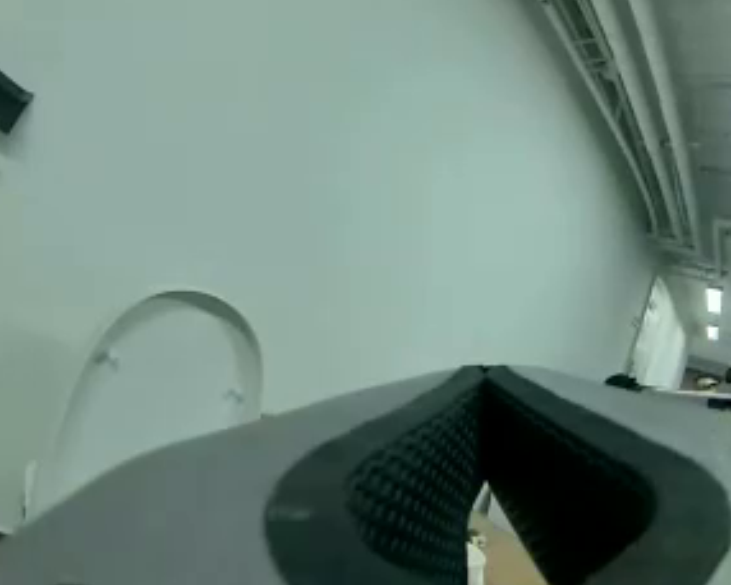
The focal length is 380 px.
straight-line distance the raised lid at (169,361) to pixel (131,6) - 0.725 m.
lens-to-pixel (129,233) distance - 0.848 m.
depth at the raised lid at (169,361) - 0.757 m.
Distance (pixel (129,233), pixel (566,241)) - 2.043 m.
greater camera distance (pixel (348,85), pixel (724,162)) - Pixel (724,162).
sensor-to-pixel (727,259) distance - 2.778 m.
